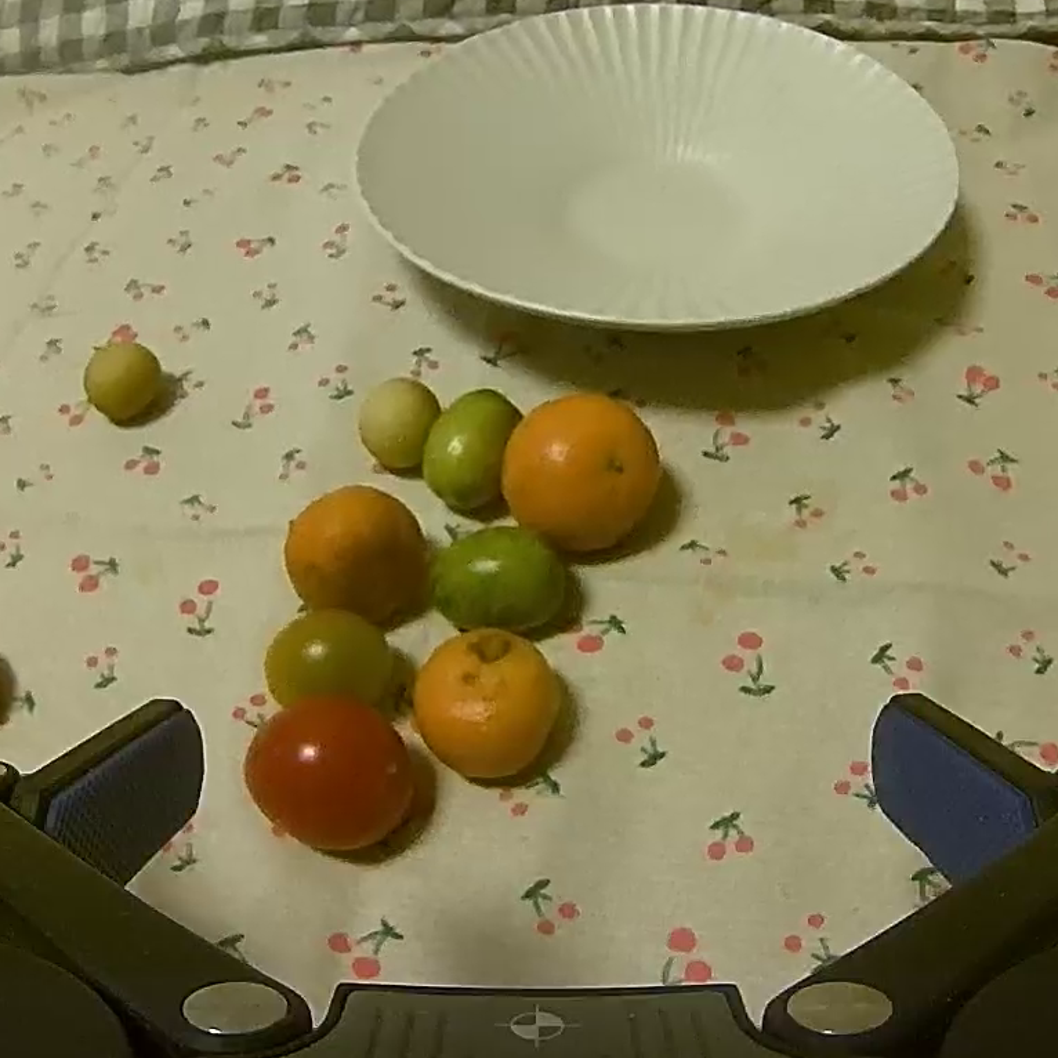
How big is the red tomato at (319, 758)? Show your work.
Physical size ≈ 3.8 cm
Opposite edges: (279, 711), (389, 841)
Apparent size = √((389 − 279)² + (841 − 711)²) = 170 px
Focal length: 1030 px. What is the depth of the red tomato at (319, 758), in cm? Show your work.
Distance from the camera = focal length × physical size / apparent size = 1030 × 3.8 / 170 = 23.0 cm
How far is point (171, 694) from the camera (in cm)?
26.1
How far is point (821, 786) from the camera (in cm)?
22.8
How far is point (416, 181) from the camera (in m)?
0.352
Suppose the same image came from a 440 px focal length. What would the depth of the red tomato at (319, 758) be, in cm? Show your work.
Distance from the camera = focal length × physical size / apparent size = 440 × 3.8 / 170 = 9.8 cm
